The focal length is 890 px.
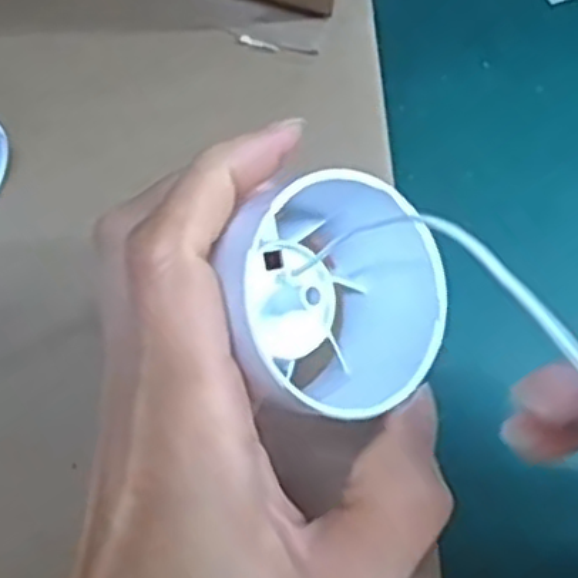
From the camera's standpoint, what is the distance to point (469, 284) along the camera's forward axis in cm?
32.0

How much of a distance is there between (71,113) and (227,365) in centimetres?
14.5

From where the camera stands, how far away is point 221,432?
16.6 centimetres

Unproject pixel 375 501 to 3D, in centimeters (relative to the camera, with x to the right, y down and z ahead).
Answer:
(1.6, 4.0, 17.2)

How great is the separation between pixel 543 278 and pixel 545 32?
0.096m

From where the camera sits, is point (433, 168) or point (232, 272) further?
point (433, 168)

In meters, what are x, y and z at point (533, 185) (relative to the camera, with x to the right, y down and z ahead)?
(0.088, -0.038, 0.330)

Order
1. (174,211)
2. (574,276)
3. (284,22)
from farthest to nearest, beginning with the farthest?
(574,276) > (284,22) > (174,211)

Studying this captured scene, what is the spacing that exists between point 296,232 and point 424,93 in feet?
0.481

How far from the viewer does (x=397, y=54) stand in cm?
33.2

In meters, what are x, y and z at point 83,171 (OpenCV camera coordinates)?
(-0.065, -0.037, 0.277)

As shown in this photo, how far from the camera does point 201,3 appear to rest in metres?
0.284

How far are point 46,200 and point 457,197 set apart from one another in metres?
0.145

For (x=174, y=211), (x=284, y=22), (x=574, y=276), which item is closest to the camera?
(x=174, y=211)

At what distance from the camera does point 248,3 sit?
282 millimetres

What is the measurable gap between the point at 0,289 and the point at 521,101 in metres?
0.199

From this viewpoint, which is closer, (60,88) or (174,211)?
(174,211)

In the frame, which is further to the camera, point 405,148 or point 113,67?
point 405,148

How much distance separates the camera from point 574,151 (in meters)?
0.334

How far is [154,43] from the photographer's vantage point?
28.4cm

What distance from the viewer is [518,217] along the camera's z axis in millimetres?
327

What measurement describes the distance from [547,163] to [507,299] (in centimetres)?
5.4

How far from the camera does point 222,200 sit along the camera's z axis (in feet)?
0.572
